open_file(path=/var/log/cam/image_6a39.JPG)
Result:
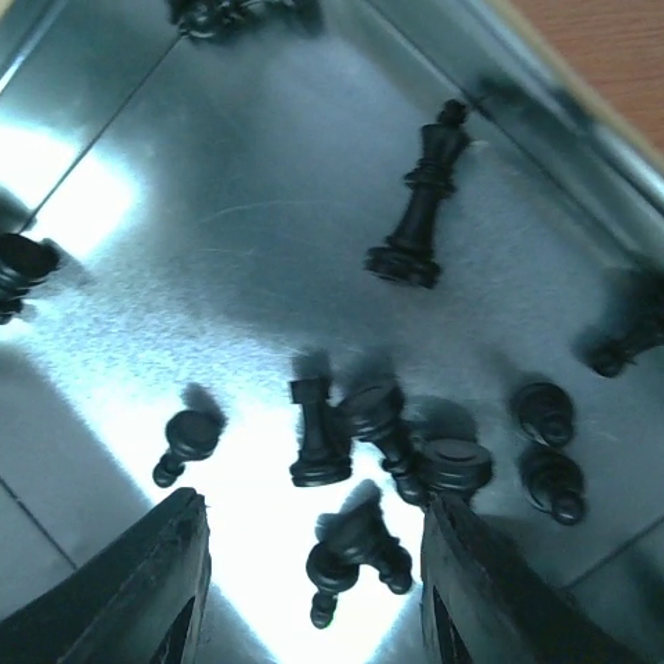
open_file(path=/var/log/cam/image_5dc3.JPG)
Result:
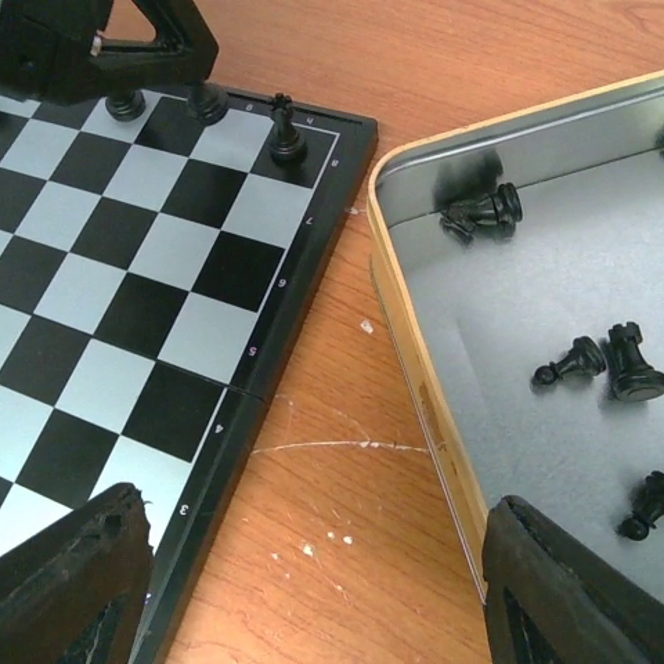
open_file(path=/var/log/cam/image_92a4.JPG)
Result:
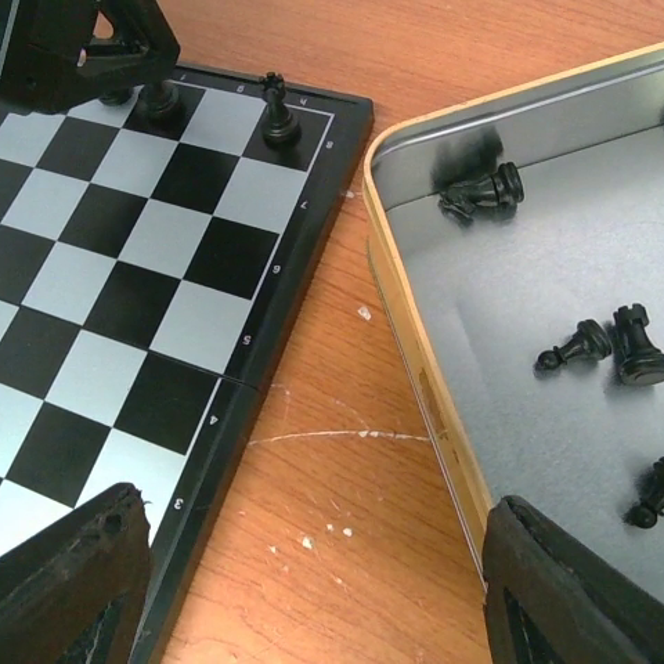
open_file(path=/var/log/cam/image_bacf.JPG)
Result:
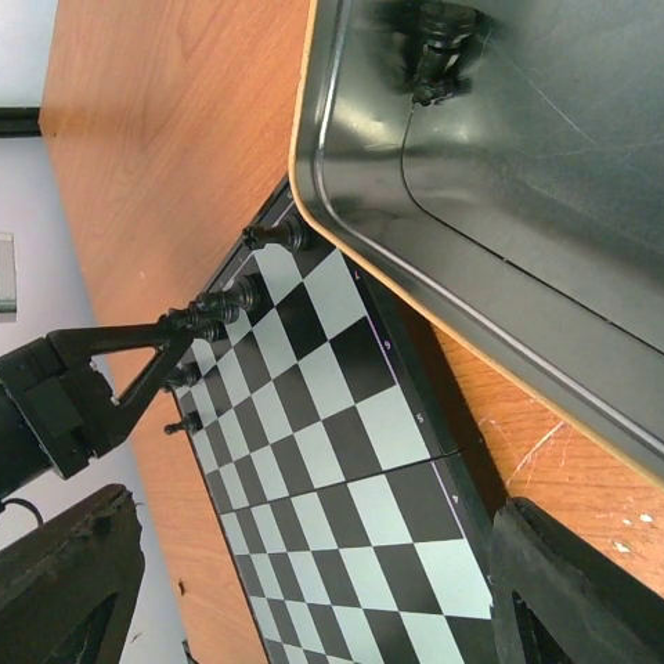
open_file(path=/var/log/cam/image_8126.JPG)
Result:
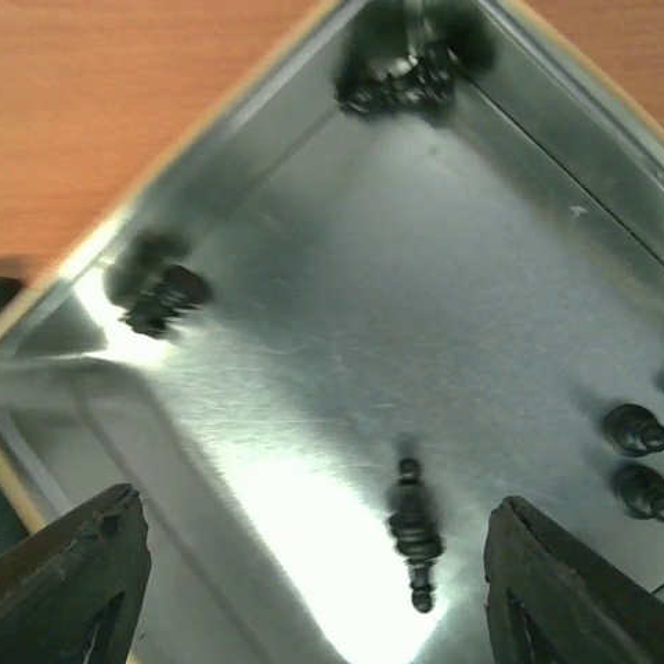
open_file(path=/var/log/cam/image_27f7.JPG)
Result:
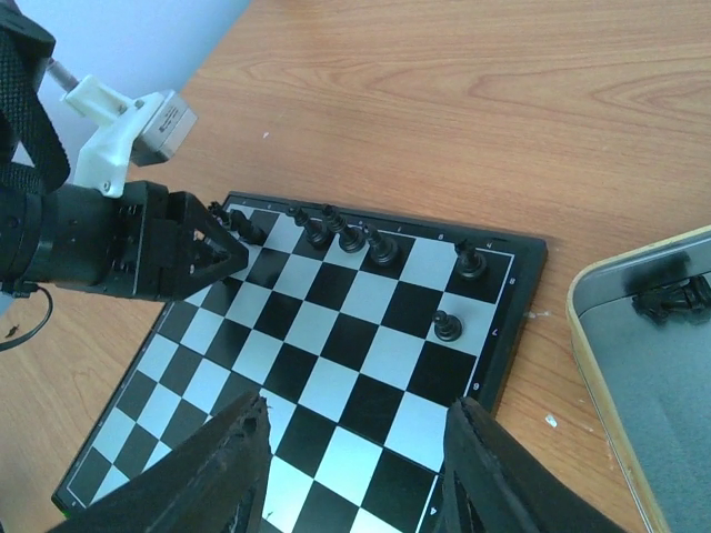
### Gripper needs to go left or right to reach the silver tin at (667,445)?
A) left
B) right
B)

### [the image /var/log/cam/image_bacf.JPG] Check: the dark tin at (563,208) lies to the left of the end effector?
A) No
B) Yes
A)

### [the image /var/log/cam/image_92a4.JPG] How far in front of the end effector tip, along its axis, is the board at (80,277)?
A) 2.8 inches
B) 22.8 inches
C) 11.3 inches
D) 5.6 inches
D)

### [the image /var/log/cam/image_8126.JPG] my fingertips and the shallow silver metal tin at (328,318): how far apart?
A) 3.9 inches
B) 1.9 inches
A)

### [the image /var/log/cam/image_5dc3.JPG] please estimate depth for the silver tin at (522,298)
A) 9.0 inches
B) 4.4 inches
A)

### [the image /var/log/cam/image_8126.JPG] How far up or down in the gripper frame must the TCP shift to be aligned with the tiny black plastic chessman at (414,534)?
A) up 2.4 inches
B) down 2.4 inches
B)

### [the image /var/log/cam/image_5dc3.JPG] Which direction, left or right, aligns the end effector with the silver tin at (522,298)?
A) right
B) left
A)

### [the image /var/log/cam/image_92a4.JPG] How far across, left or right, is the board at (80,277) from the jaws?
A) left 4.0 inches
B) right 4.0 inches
A)

